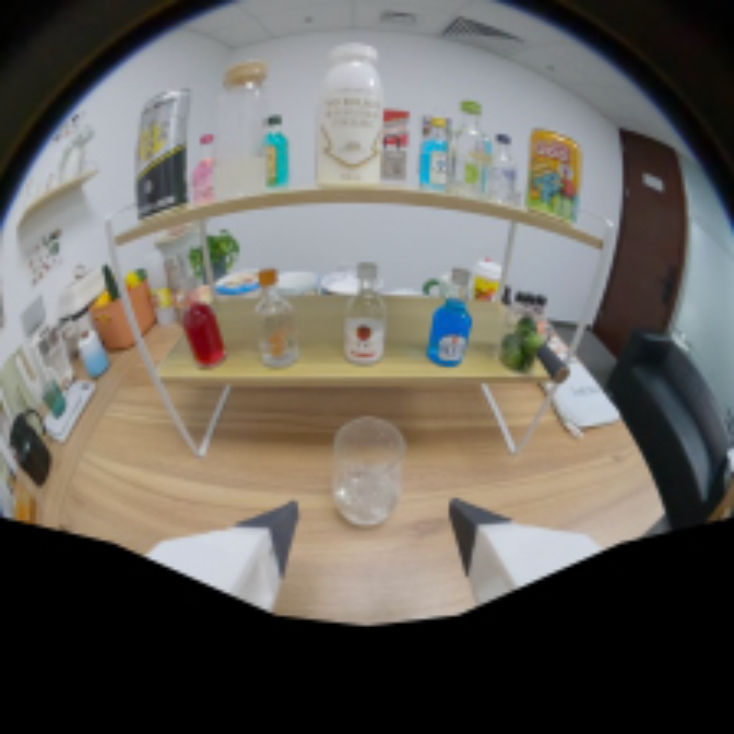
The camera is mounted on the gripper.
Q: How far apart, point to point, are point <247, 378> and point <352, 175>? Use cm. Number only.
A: 20.9
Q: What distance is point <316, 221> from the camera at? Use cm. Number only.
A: 176.7
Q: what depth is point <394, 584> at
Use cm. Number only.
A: 24.3
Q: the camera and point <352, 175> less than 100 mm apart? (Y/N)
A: N.
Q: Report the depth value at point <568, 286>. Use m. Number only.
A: 2.086
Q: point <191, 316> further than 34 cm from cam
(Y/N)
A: N.
